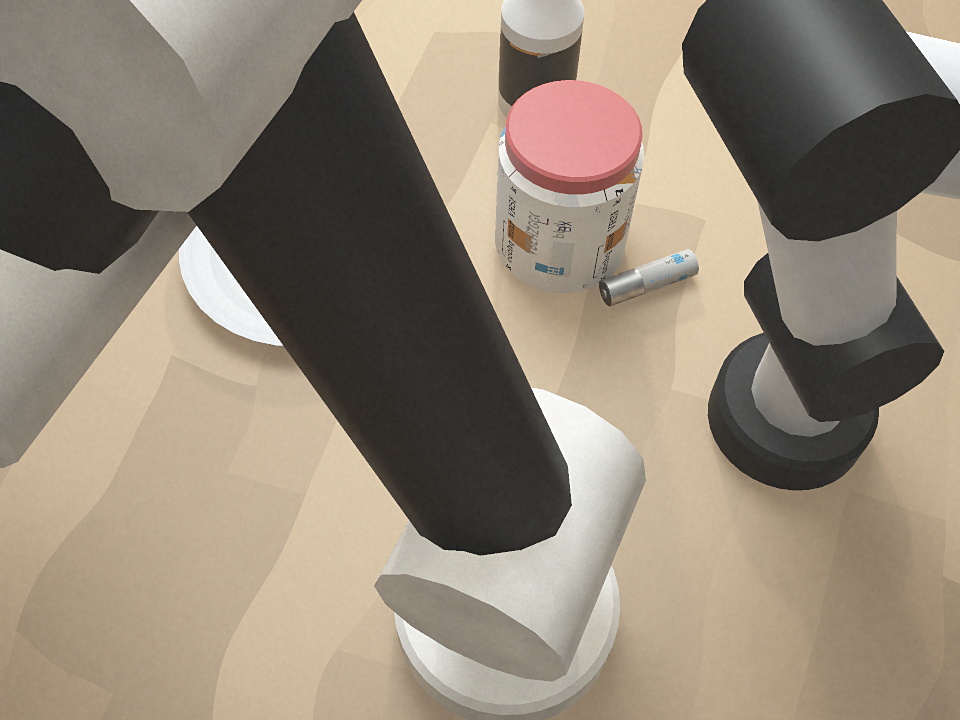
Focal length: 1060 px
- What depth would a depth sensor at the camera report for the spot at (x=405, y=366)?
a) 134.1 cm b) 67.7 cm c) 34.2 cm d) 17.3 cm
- c
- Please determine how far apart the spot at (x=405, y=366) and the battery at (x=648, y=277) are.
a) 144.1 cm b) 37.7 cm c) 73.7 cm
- b
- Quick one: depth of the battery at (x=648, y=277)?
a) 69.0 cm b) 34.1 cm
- a
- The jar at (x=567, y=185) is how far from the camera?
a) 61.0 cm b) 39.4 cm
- a
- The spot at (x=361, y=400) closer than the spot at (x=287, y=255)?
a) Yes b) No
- b
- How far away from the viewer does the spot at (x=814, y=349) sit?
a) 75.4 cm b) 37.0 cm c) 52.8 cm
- c
